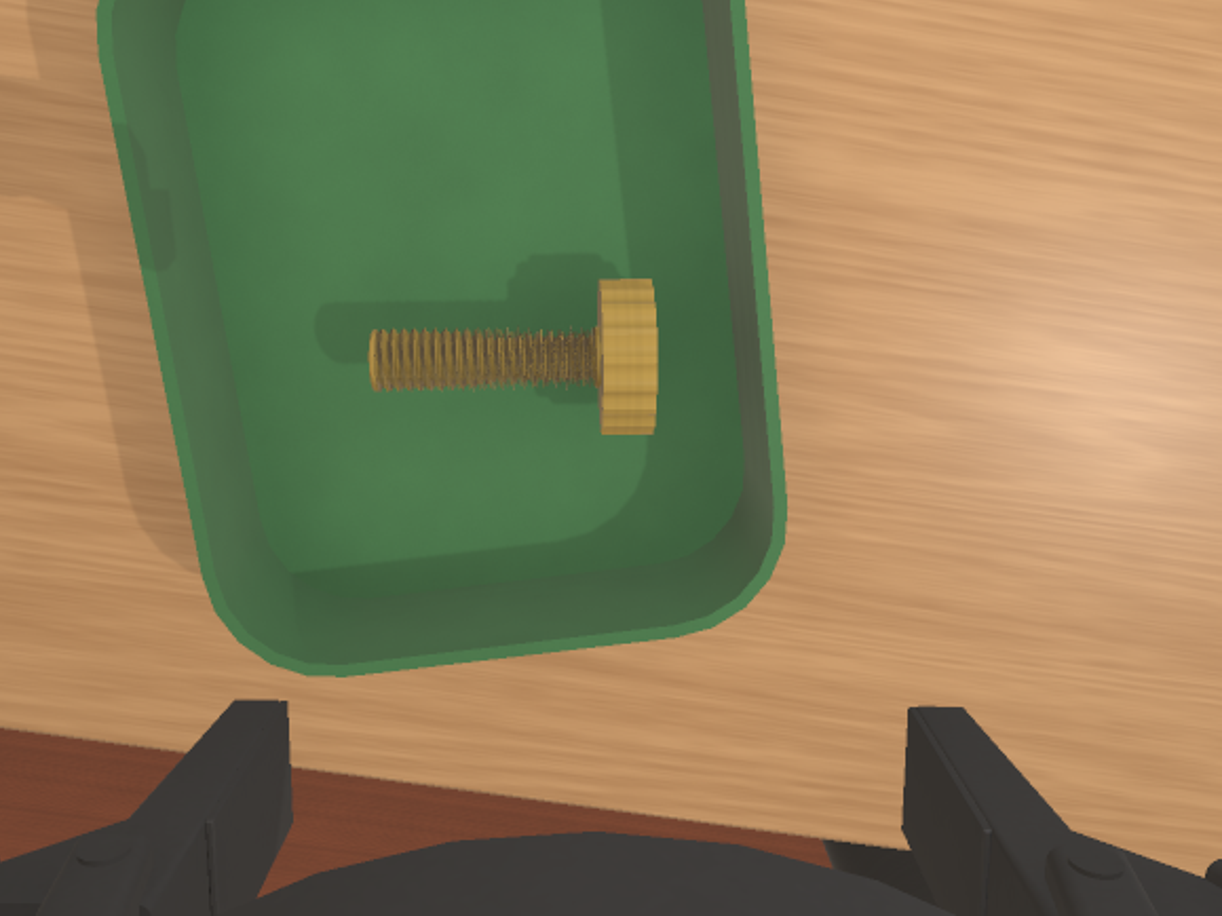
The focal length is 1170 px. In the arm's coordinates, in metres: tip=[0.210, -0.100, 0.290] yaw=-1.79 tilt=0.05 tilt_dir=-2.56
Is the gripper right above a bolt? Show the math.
Bolt: pixel (513, 357)
Going straight down, the gripper lands at: (568, 377)
Gap right in the image: about -0.017 m
Gap up in the image: about 0.012 m
Image right, in the arm's axes = (cos(yaw), sin(yaw)) = (cos(-1.79), sin(-1.79)) = (-0.217, -0.976)
Image up, in the arm's axes = (-sin(yaw), cos(yaw)) = (0.976, -0.217)
Move = gap right * image right + gap up * image up = -0.017 * (-0.217, -0.976) + 0.012 * (0.976, -0.217) = (0.015, 0.014) m
Target = tip + move = (0.210, -0.100) + (0.015, 0.014) = (0.225, -0.086) m
Length of the move = sqrt(0.015^2 + 0.014^2) = 0.021 m
Lined up (within 0.02 m)? 0.021 >= 0.02, so no
